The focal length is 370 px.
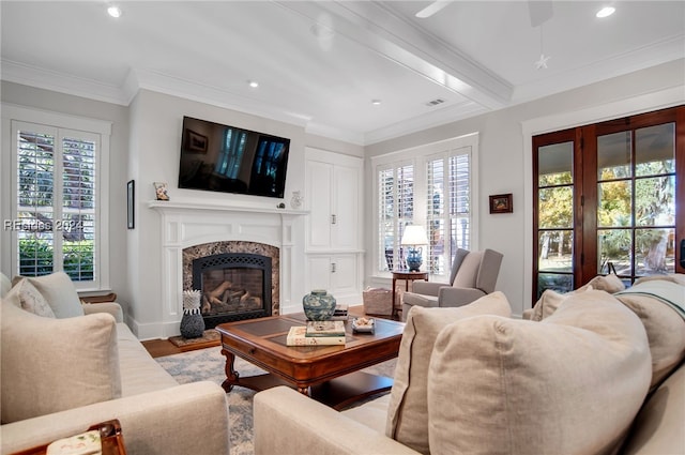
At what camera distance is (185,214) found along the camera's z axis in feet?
13.5

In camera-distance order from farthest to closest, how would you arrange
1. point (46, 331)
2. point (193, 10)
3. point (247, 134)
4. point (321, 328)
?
1. point (247, 134)
2. point (193, 10)
3. point (321, 328)
4. point (46, 331)

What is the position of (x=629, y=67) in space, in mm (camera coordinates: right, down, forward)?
(2764, -1534, 3529)

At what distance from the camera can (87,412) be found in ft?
3.22

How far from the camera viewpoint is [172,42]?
3.26 meters

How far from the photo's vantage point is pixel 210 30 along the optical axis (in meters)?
3.06

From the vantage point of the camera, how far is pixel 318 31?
3.02 meters

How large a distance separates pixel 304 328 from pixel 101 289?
3.05 metres

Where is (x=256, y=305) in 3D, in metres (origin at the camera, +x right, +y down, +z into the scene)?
(-1.11, 1.01, 4.74)

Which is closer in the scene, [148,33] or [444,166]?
[148,33]

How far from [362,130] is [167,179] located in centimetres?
314

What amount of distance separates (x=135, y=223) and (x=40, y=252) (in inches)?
37.7

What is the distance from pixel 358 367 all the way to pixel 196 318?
8.14 feet

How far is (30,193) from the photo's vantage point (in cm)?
373

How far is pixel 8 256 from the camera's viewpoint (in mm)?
3594

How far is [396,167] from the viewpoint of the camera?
5816mm

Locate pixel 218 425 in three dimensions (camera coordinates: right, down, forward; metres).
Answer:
(-0.39, 0.63, 1.17)

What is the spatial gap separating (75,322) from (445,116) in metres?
4.88

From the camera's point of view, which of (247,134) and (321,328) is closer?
(321,328)

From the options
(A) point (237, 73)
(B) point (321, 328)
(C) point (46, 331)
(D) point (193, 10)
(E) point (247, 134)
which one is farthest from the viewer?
(E) point (247, 134)

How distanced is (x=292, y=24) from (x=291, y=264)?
9.81ft

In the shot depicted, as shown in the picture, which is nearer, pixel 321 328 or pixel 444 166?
pixel 321 328

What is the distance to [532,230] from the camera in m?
4.20
